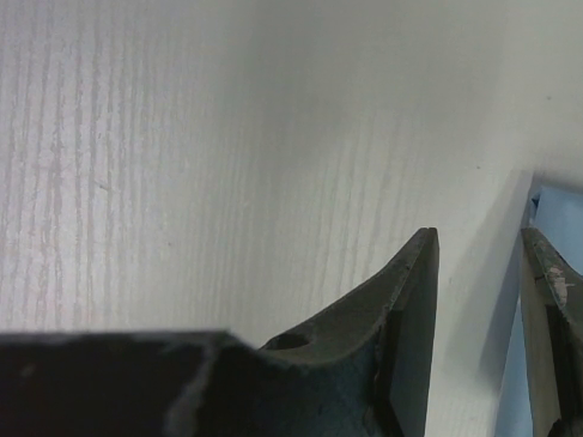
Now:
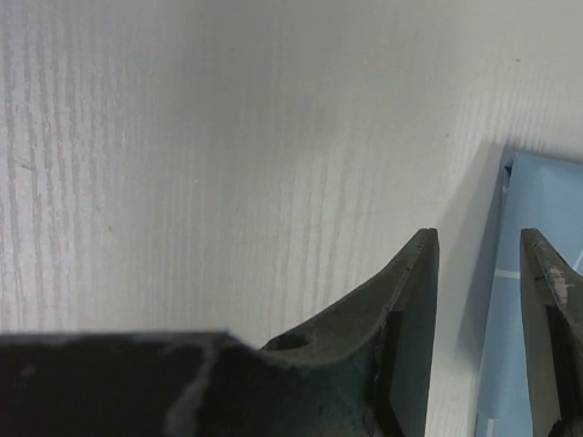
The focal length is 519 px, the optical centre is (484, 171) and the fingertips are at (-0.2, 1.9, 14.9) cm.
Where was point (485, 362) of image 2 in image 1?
[505, 385]
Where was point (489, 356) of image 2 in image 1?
[508, 379]
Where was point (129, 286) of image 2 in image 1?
[183, 297]
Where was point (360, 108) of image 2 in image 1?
[398, 139]
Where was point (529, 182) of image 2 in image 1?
[555, 214]
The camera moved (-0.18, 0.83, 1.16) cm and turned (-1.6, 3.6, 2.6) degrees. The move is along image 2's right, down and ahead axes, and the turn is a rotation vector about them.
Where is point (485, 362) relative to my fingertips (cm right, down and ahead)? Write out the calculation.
Match in image 1: (505, 385)
Lens distortion: small
Corrected for the turn = (505, 385) rotated by (1.6, -3.6, -2.6) degrees = (482, 368)
Shift in y = 368 − 362 = 6 px, too small to triangulate
Estimated depth ≈ 23.6 cm
Right of the camera = (x − centre x) × depth / focal length = (485 − 484) × 23.6 / 519 = 0.0 cm
Down from the camera = (y − centre y) × depth / focal length = (362 − 171) × 23.6 / 519 = 8.7 cm
From the fingertips = (right, down, depth) − fingertips = (0.0, 8.7, 23.6) − (-0.2, 1.9, 14.9) = (0.2, 6.8, 8.7) cm
Between the fingers? no
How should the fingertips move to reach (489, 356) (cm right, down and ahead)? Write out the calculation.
Match in image 1: (508, 379)
Lens distortion: small
Corrected for the turn = (508, 379) rotated by (1.6, -3.6, -2.6) degrees = (484, 362)
Shift in y = 362 − 356 = 6 px, too small to triangulate
Estimated depth ≈ 23.5 cm
Right of the camera = (x − centre x) × depth / focal length = (489 − 484) × 23.5 / 519 = 0.2 cm
Down from the camera = (y − centre y) × depth / focal length = (356 − 171) × 23.5 / 519 = 8.4 cm
From the fingertips = (right, down, depth) − fingertips = (0.2, 8.4, 23.5) − (-0.2, 1.9, 14.9) = (0.4, 6.5, 8.6) cm
Between the fingers? no
